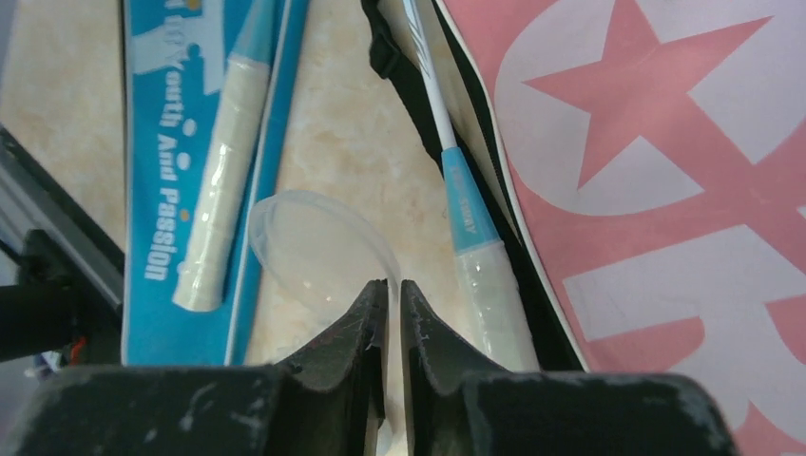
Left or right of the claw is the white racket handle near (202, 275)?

left

